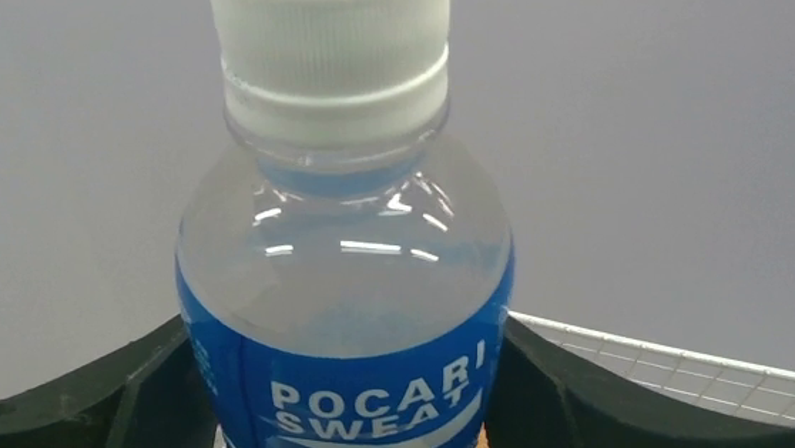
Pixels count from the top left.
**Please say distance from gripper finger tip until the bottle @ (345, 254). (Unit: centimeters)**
It measures 6 centimeters.

